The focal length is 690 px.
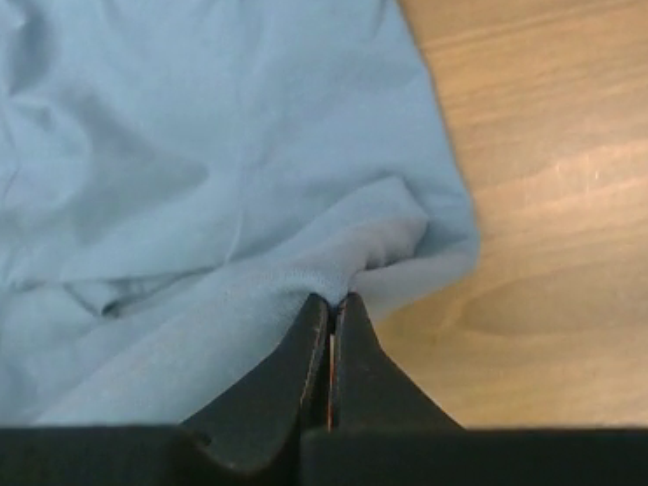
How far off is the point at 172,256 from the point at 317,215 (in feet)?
0.24

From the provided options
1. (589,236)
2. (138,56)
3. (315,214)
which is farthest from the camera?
(138,56)

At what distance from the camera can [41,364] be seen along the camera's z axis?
0.35 metres

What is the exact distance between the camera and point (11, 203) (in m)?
0.36

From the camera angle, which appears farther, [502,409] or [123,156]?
[123,156]

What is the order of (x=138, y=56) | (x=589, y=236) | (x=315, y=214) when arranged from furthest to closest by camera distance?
1. (x=138, y=56)
2. (x=315, y=214)
3. (x=589, y=236)

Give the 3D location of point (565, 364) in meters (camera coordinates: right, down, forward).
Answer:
(0.106, 0.053, 0.298)

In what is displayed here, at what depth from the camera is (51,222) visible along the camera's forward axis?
1.170 feet

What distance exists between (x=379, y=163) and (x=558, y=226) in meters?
0.09

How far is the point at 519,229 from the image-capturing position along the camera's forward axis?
11.94 inches

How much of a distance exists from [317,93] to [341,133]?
0.076 feet

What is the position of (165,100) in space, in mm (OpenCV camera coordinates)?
(-79, -71, 345)

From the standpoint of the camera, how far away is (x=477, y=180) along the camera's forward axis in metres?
0.31

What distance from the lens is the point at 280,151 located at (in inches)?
13.00

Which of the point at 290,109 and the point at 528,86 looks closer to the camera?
the point at 528,86

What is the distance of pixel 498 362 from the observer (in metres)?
0.30

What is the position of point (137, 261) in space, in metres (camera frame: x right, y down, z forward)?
(-0.090, 0.009, 0.339)

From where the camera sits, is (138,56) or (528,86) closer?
(528,86)

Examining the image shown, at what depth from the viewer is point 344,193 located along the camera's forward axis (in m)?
0.32

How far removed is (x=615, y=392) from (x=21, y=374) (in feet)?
0.94

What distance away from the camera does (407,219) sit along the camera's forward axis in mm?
299

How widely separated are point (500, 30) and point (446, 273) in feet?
0.37

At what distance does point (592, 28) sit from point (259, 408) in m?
0.27
